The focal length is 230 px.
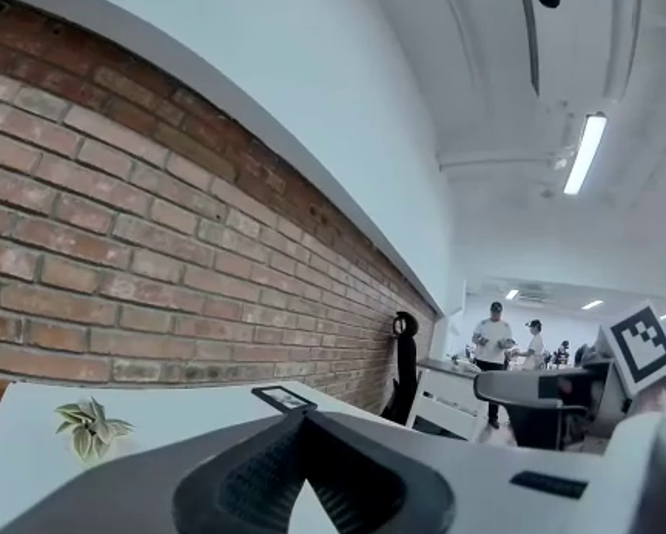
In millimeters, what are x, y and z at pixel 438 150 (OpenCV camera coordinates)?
(1124, -1228, 2300)

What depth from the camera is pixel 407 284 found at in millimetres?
1907

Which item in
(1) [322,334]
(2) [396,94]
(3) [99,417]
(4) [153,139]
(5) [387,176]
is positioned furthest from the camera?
(2) [396,94]

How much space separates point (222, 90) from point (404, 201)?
1.103m

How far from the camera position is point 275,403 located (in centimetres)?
50.6

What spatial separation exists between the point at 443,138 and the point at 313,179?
2.399 m

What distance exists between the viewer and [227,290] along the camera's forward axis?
1.841 feet

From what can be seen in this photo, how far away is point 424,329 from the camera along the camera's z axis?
8.869ft

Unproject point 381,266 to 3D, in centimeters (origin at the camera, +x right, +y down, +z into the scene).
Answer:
(29.5, -0.6, 141.9)

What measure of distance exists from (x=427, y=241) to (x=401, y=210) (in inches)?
27.49

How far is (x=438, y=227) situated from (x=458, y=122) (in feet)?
3.717

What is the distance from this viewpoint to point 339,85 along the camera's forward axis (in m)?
0.744

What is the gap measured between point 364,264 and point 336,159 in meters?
0.614

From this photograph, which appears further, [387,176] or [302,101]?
[387,176]

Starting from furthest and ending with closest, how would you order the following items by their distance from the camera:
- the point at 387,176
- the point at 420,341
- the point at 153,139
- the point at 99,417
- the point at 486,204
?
the point at 486,204 → the point at 420,341 → the point at 387,176 → the point at 153,139 → the point at 99,417

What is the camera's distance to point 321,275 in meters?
0.909

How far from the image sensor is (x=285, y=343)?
0.748 m

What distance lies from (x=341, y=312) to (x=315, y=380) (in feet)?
1.060

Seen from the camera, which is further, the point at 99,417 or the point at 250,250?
the point at 250,250

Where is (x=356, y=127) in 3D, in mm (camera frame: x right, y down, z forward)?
(101, -534, 840)

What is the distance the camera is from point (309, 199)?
0.835 metres

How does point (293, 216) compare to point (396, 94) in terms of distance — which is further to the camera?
point (396, 94)

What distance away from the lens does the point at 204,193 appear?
0.503 m
